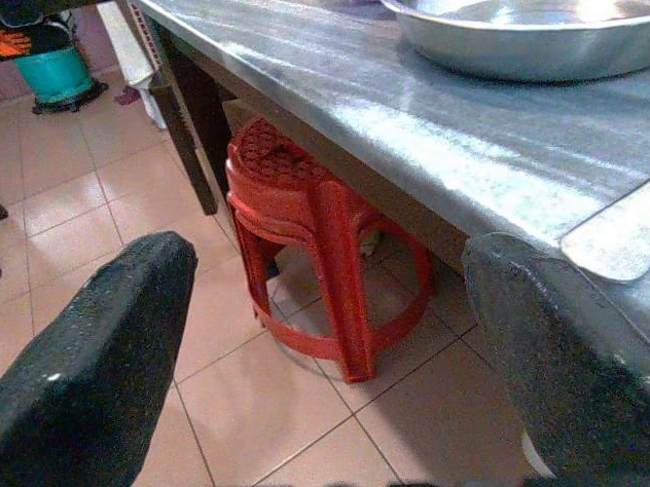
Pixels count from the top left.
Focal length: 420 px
the spot at pixel x=504, y=370 vs the spot at pixel x=623, y=101 farther ... The spot at pixel x=623, y=101
the spot at pixel x=174, y=244 vs the spot at pixel x=98, y=466 farther ... The spot at pixel x=174, y=244
the spot at pixel x=107, y=396 vs the spot at pixel x=596, y=81 farther ... The spot at pixel x=596, y=81
range to the spot at pixel x=368, y=132 ... 0.175 meters
